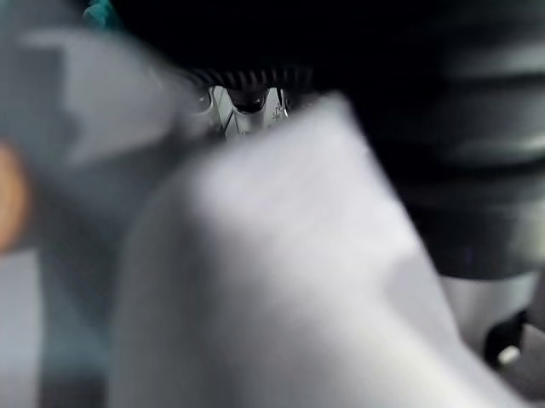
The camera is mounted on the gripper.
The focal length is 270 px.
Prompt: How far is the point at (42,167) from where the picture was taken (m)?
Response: The point at (42,167) is at a depth of 0.08 meters.

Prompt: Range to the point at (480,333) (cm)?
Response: In camera coordinates, the point at (480,333) has a depth of 8 centimeters.

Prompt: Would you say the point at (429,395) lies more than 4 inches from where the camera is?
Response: No

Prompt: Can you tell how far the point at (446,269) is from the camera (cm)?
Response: Seen from the camera, the point at (446,269) lies at a depth of 8 centimeters.

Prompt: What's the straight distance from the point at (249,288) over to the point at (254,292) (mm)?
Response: A string stretched from the point at (249,288) to the point at (254,292) would measure 2 millimeters.

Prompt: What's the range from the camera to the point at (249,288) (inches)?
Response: The point at (249,288) has a depth from the camera of 3 inches.

